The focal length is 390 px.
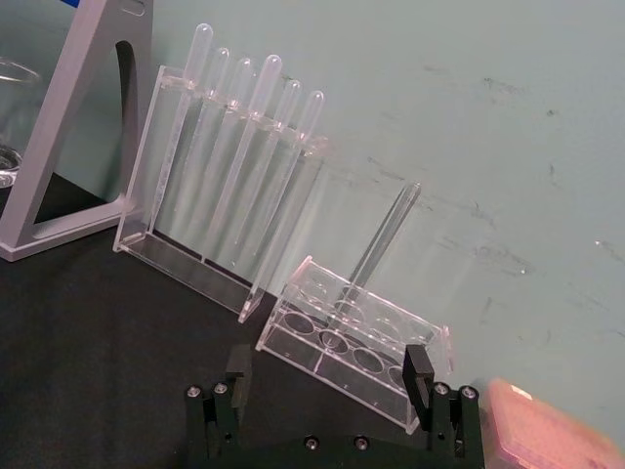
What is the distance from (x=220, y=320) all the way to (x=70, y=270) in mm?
137

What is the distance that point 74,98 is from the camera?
300 millimetres

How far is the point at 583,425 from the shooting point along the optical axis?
1.144ft

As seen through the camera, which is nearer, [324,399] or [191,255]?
[324,399]

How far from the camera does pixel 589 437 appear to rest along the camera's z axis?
0.34m

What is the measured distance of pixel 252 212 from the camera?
1.362 ft

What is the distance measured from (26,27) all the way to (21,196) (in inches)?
10.31

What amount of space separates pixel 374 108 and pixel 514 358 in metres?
0.28

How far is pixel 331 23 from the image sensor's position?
344mm

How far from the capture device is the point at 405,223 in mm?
373

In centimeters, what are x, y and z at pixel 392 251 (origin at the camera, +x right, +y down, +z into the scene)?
(8.2, 1.7, 38.5)

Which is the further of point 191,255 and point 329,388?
point 191,255

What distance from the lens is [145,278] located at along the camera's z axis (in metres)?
0.36

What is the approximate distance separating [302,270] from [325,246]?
0.04 metres

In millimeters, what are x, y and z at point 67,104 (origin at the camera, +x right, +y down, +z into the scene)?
(-189, -102, 297)

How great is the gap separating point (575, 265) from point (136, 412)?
1.224ft

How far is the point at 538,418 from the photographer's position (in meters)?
0.33

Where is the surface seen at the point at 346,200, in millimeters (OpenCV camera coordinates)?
(36, -34, 385)

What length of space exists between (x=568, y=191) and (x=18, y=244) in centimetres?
46.5

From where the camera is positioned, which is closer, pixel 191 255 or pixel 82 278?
pixel 82 278

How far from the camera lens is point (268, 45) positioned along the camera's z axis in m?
0.36
